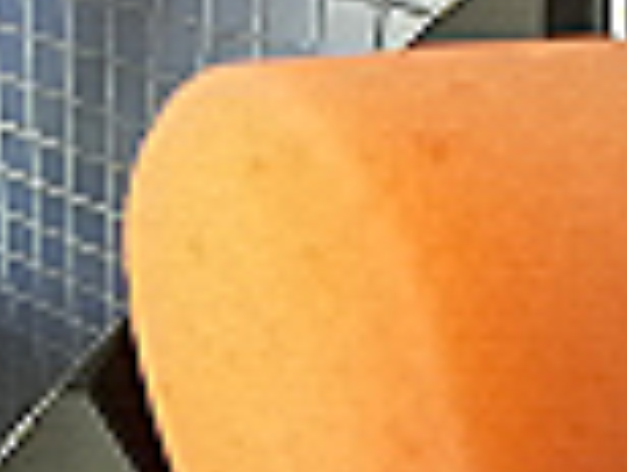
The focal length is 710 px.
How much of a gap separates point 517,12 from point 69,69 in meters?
0.570

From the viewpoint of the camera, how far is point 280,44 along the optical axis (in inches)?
22.74

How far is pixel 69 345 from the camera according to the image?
2.836ft

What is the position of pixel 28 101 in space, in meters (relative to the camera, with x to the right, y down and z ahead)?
(-0.293, -0.138, 0.759)

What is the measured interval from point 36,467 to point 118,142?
347 millimetres

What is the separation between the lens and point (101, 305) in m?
0.811

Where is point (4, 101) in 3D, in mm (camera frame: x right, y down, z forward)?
(-326, -141, 777)

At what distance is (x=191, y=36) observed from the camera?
62.9 cm

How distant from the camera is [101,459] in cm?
42.9

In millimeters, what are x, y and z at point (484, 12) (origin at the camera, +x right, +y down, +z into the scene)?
(59, -77, 248)

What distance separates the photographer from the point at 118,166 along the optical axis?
0.724 meters

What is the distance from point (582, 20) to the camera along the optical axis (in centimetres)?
22.4

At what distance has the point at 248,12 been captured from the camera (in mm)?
590

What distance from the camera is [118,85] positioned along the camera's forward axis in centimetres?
69.1

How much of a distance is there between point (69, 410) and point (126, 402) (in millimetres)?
35
